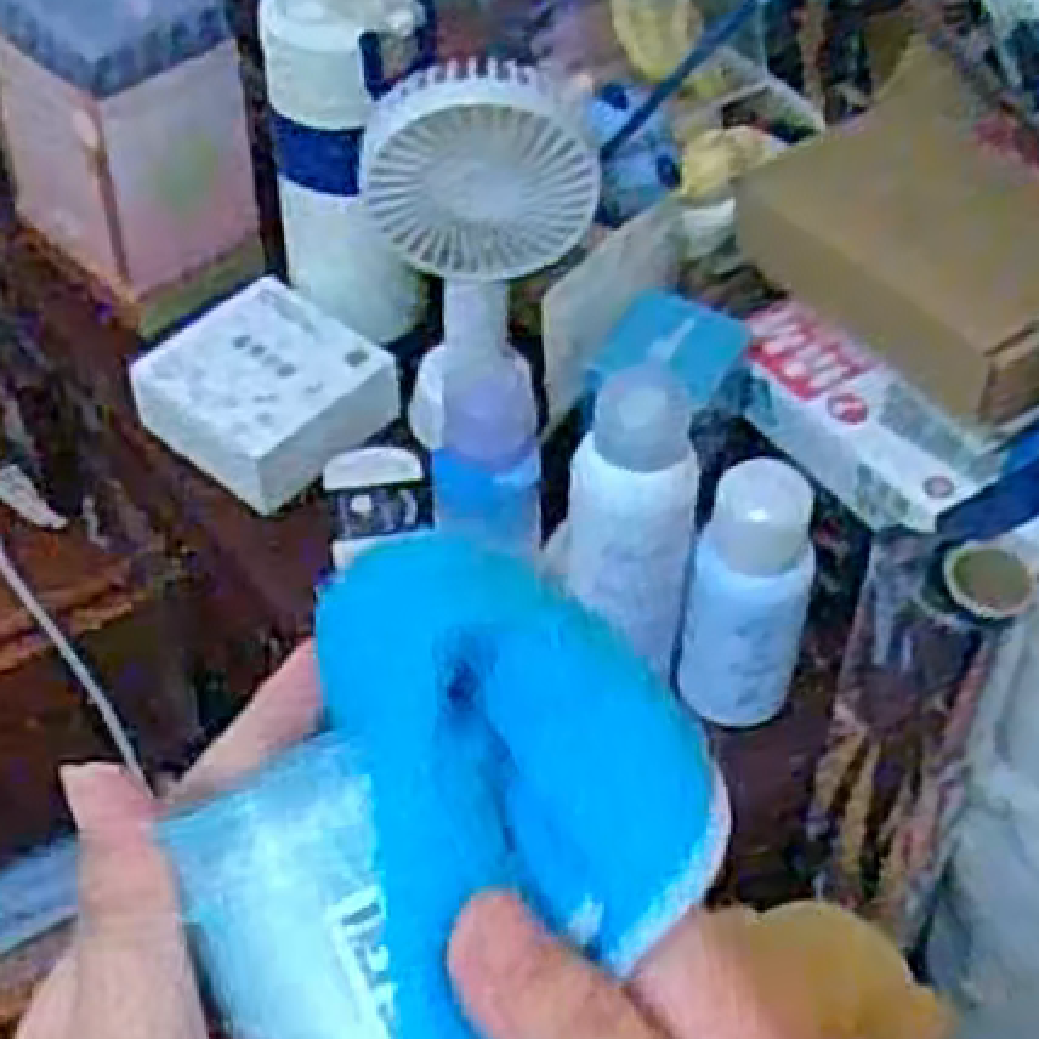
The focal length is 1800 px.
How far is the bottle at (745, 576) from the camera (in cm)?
73.8
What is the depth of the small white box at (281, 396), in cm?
87.7
